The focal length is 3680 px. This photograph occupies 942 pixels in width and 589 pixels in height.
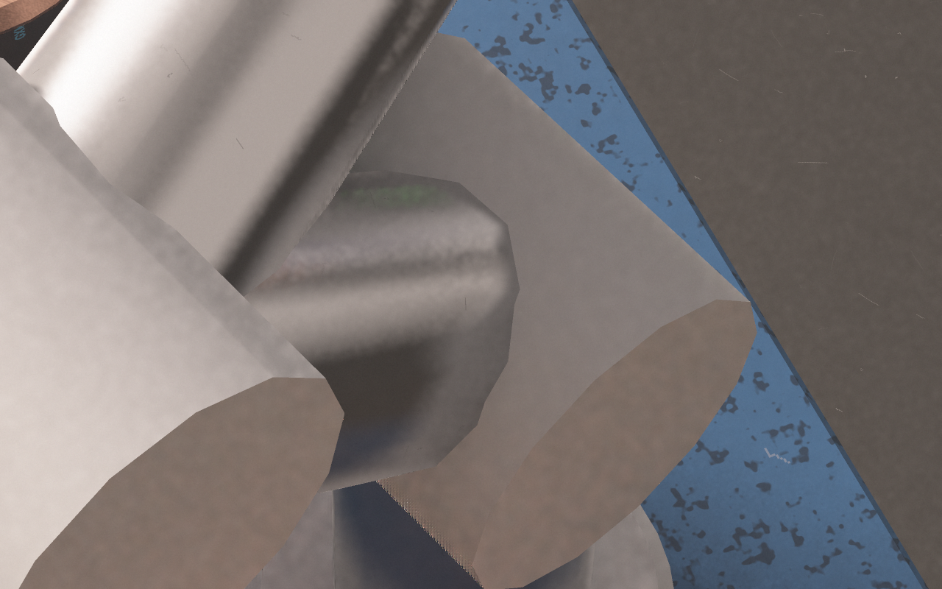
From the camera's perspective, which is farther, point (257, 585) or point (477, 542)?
point (257, 585)

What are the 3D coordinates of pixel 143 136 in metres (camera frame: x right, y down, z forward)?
(-0.053, -0.025, 0.591)

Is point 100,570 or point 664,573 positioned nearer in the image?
point 100,570

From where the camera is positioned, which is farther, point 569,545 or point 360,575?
point 360,575

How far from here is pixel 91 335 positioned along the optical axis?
1.811 feet

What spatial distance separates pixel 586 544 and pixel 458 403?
75 millimetres

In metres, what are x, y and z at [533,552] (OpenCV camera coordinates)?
(0.012, 0.049, 0.702)

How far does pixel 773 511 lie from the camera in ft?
2.856

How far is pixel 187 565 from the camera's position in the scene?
584 millimetres

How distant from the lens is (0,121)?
0.578m

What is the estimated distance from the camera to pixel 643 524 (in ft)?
2.724

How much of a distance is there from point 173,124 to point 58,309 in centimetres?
5.3

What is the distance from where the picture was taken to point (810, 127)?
2.001m

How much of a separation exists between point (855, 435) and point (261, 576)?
1113mm

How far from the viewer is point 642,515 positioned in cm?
83.3

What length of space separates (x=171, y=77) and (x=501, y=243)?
0.304 ft

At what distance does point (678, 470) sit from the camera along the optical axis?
87.5 cm

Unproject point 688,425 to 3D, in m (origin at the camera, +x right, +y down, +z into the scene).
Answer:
(0.042, 0.026, 0.716)

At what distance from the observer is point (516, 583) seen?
2.319 ft

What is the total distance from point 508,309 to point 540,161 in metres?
0.036

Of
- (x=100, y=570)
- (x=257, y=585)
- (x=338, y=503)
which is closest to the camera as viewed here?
(x=100, y=570)

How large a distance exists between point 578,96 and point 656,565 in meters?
0.153

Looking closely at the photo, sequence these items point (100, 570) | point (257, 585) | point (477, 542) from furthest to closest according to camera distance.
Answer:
point (257, 585) > point (477, 542) > point (100, 570)
